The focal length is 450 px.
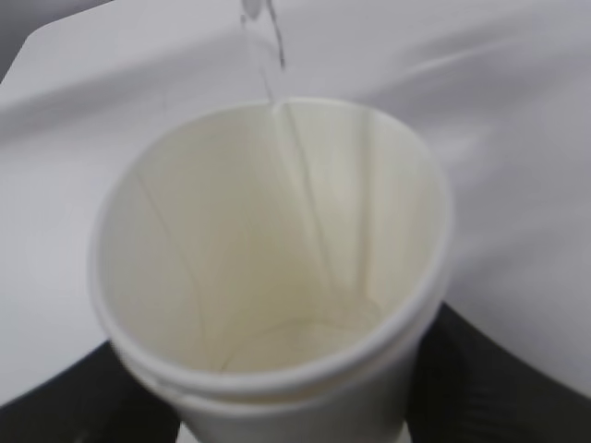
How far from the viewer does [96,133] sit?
1.172 feet

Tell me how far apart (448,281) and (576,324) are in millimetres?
45

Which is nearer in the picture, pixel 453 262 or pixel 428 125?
pixel 453 262

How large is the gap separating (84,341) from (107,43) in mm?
392

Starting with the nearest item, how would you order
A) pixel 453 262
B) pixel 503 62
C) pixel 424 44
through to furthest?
pixel 453 262
pixel 503 62
pixel 424 44

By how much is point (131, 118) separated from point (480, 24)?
0.27 meters

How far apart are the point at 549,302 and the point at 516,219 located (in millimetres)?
43

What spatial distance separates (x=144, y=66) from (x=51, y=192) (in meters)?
0.17

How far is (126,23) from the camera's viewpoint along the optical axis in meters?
0.54

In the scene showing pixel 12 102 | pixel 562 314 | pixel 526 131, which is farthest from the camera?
pixel 12 102

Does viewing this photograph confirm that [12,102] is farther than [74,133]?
Yes

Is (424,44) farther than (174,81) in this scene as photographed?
No

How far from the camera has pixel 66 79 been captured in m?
0.46

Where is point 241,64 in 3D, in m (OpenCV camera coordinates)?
(-0.047, -0.118, 0.381)

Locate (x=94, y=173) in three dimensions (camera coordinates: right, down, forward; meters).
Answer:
(-0.140, -0.021, 0.315)

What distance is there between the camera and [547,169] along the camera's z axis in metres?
0.22

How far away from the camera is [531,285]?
0.577 ft

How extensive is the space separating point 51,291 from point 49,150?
0.516 feet

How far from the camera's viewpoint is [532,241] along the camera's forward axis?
190 millimetres

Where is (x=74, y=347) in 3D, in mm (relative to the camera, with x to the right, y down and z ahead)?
(-103, 66, 210)

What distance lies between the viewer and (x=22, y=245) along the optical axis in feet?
0.91

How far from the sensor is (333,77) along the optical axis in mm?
327

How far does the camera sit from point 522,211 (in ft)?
0.66
